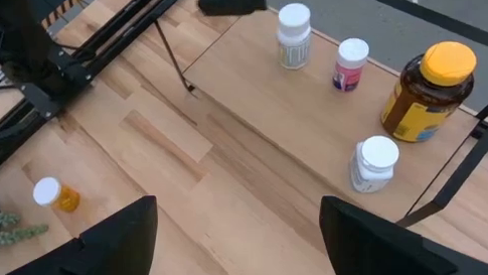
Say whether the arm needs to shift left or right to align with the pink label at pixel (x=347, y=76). right
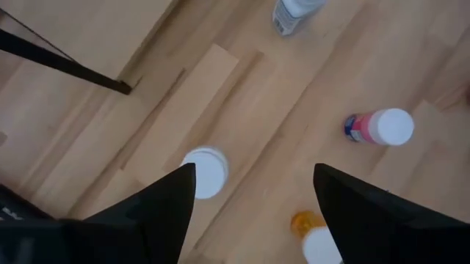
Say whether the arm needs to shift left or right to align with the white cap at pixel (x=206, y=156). left
